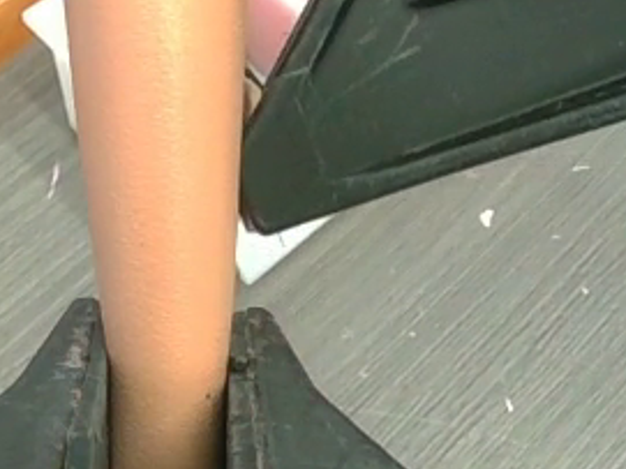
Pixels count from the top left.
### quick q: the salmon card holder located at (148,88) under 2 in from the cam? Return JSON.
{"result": false}

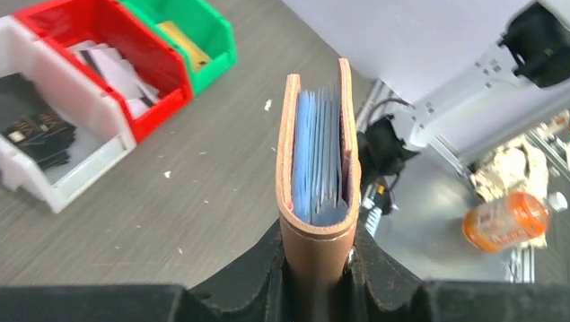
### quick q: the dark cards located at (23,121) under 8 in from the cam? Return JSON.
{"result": false}

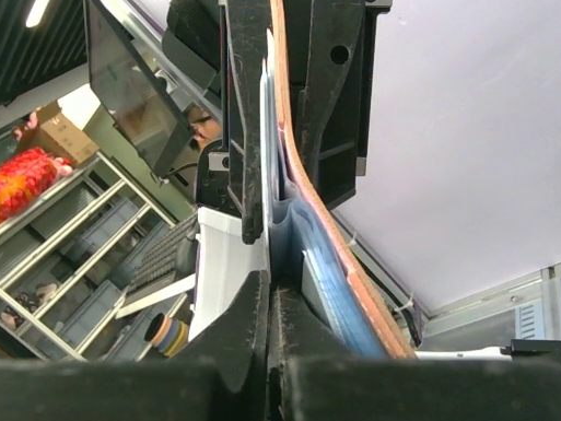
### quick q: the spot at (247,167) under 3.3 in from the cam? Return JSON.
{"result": false}

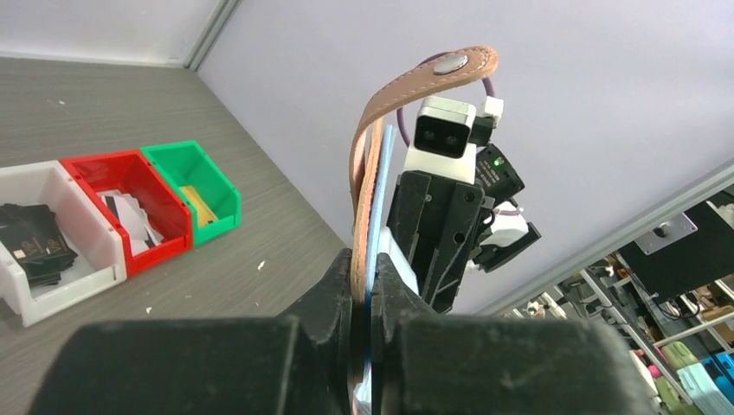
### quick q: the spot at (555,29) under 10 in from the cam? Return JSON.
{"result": false}

